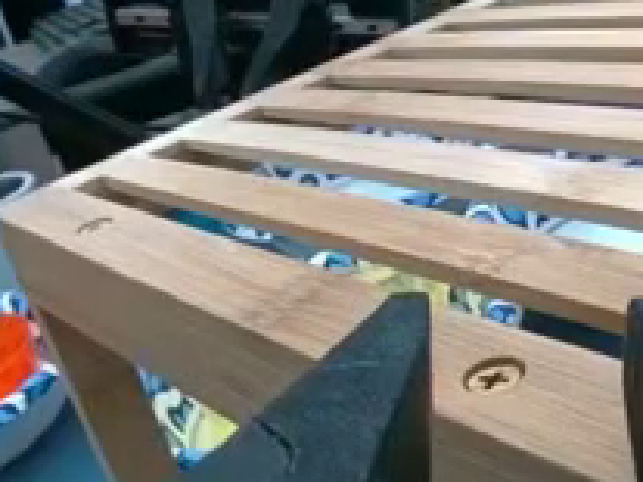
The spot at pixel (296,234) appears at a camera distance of 8.4 in.
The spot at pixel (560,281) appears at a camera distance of 6.1 in.
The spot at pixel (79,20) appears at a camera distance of 61.7 in.
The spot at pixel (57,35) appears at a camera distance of 59.8 in.
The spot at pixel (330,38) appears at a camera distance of 24.2 in.
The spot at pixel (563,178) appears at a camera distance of 7.6 in.
